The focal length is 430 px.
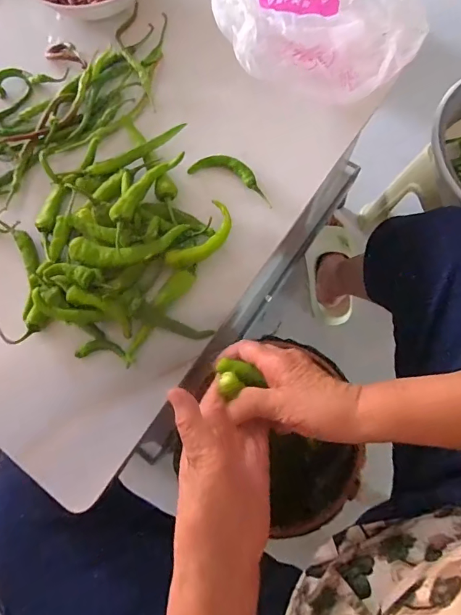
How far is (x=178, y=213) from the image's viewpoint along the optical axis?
1.473 ft

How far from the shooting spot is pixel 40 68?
628mm

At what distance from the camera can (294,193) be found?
0.496m

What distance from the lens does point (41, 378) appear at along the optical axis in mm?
424

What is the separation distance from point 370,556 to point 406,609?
8.5cm

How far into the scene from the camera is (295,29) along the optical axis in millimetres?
513

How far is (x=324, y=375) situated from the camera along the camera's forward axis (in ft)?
1.175

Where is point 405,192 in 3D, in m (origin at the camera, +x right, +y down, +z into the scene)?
(0.335, -0.221, 0.801)

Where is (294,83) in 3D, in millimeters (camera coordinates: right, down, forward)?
(78, -270, 486)

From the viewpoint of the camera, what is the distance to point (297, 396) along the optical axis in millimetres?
352

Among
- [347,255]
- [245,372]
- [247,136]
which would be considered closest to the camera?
[245,372]

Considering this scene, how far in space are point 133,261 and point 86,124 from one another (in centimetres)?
20.9

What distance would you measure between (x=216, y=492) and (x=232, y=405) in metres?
0.078

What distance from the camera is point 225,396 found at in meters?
0.379

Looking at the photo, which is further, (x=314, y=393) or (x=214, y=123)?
(x=214, y=123)

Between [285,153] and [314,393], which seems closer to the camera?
[314,393]

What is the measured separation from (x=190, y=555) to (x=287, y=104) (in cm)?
46.3

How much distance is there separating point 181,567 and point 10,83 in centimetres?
55.5

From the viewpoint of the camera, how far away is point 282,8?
0.504m

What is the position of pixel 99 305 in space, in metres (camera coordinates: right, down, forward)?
(-0.125, -0.004, 0.412)

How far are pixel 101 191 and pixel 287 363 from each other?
0.268 m

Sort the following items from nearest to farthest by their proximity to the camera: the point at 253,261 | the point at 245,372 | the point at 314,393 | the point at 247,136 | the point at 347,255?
the point at 314,393, the point at 245,372, the point at 253,261, the point at 247,136, the point at 347,255

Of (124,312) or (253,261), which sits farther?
(253,261)
